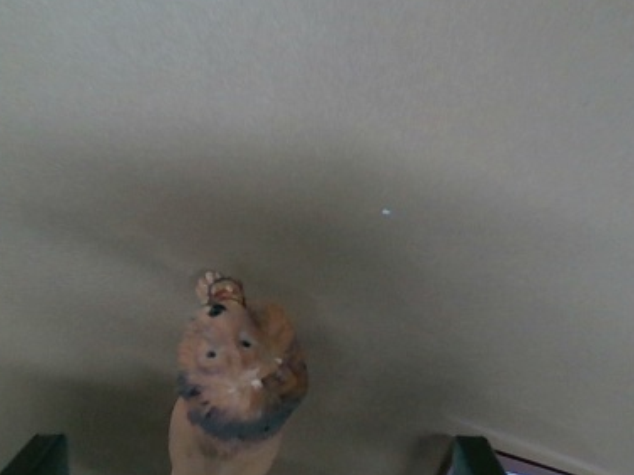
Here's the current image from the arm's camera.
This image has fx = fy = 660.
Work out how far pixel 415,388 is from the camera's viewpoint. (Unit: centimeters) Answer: 23.6 centimeters
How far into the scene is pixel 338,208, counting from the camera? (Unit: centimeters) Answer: 21.7 centimeters
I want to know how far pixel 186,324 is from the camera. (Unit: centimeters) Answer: 22.2 centimeters
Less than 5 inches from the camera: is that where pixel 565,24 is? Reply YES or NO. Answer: NO
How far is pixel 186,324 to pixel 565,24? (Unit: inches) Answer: 6.3 inches
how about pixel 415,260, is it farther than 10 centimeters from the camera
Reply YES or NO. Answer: YES
